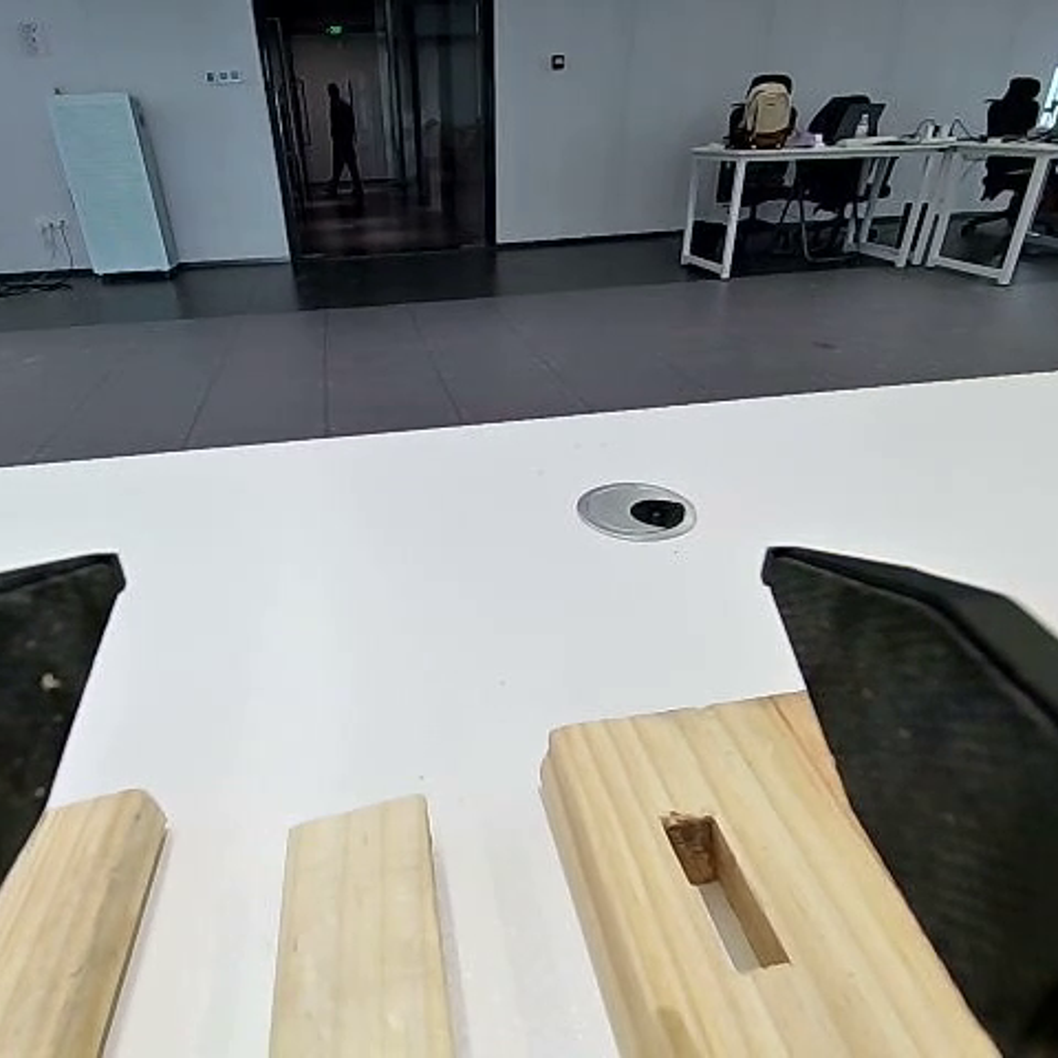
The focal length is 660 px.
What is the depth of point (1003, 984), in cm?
5.3
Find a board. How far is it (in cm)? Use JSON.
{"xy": [358, 990], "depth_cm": 14.5}
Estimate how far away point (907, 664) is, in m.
0.067
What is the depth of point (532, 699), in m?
0.248
